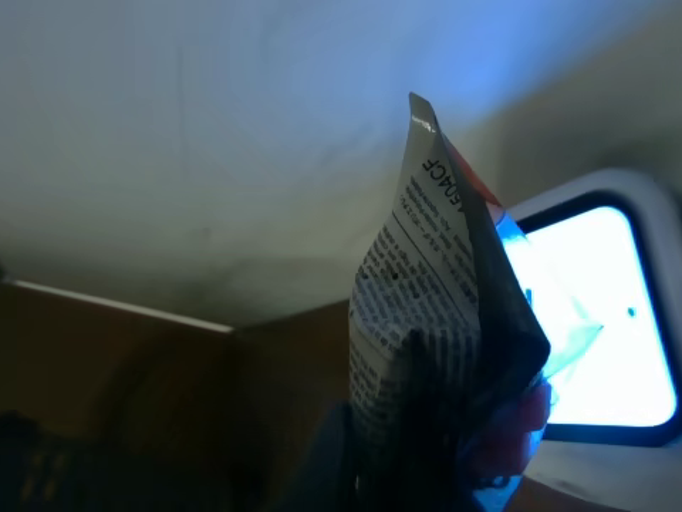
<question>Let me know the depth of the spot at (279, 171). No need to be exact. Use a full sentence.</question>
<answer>The distance between the camera and the spot at (279, 171) comes out to 285 mm.</answer>
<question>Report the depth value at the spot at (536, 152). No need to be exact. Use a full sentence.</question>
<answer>Along the camera's viewing axis, the spot at (536, 152) is 216 mm out.</answer>
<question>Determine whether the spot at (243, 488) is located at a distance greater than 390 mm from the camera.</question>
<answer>Yep.</answer>
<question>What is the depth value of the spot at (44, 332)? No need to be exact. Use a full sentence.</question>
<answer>Seen from the camera, the spot at (44, 332) lies at a depth of 716 mm.</answer>
